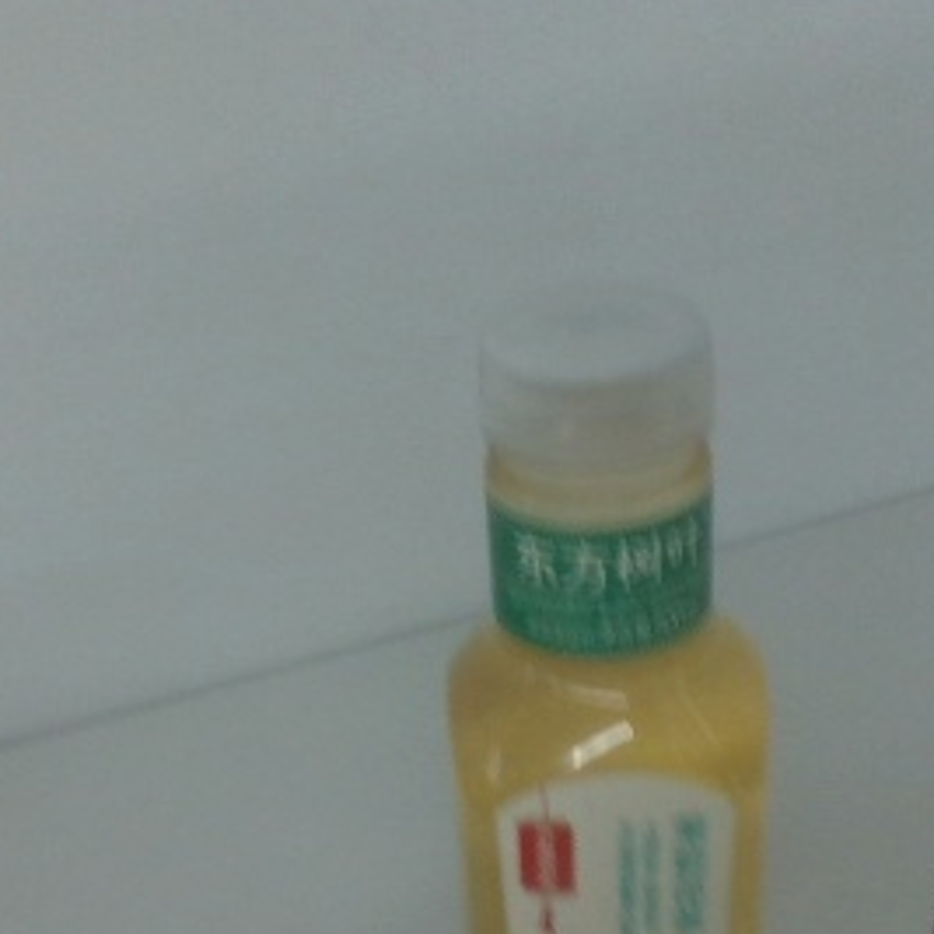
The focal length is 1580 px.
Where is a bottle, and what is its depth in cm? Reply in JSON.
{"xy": [610, 683], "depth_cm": 28.4}
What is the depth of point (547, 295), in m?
0.53
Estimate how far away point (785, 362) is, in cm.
57.3
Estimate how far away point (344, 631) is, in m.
0.56
